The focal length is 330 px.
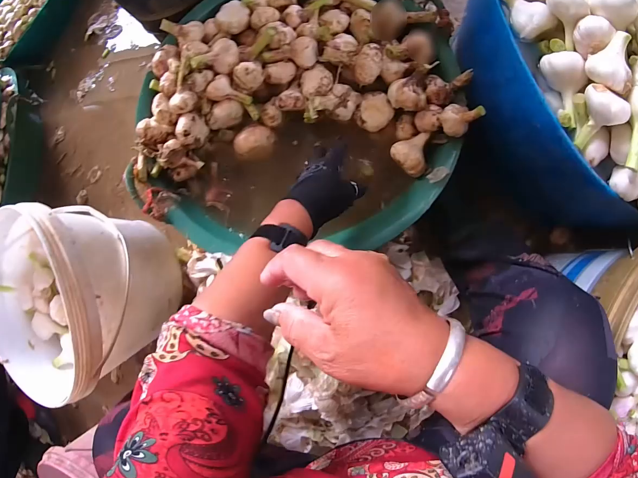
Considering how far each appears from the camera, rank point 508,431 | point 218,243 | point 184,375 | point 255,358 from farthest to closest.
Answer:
point 218,243, point 255,358, point 184,375, point 508,431

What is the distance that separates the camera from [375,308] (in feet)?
0.54

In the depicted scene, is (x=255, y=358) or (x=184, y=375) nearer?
(x=184, y=375)

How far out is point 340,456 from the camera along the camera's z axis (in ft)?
1.06

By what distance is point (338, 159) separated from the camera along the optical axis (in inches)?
17.29

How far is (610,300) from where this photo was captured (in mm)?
269

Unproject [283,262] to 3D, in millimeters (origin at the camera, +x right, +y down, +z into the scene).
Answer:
(-22, 14, 203)

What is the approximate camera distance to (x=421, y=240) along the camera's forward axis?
59.9 centimetres

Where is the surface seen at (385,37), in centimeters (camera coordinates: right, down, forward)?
(10.2, -32.4, 45.8)

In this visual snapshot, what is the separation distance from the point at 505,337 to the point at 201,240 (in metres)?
0.43

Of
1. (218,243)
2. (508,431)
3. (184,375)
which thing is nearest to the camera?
(508,431)

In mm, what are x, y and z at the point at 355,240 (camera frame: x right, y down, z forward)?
(52, 2, 481)

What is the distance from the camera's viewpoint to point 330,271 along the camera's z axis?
0.18 m

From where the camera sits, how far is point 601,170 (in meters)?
0.27

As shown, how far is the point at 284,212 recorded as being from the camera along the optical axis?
35.9 centimetres

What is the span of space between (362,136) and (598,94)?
36.5 cm

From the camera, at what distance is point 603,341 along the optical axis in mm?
190

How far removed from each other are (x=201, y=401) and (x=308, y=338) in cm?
9.3

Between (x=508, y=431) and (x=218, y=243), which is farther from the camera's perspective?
(x=218, y=243)

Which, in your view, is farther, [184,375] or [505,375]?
[184,375]

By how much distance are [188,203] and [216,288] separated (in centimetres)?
28.5

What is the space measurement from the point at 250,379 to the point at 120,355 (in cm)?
29.0

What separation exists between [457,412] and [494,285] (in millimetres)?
215
